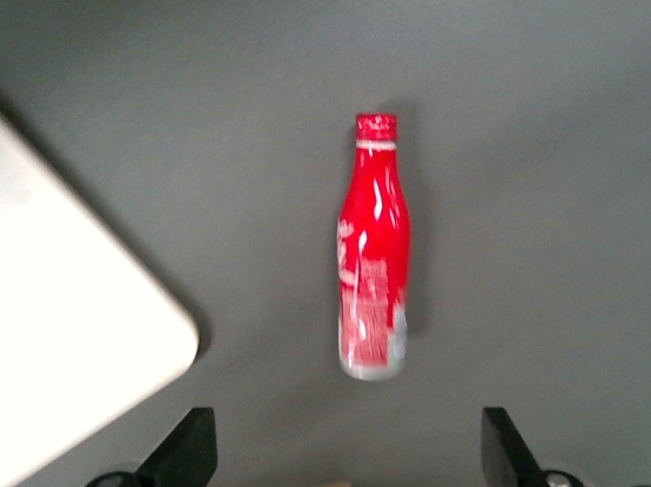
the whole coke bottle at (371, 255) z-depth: 31 cm
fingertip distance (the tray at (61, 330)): 32 cm
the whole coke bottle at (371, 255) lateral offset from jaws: 1 cm to the right
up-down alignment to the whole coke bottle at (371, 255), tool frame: 4 cm up
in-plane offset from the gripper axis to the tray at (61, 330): 24 cm to the left, 3 cm down
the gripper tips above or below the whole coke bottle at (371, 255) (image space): below
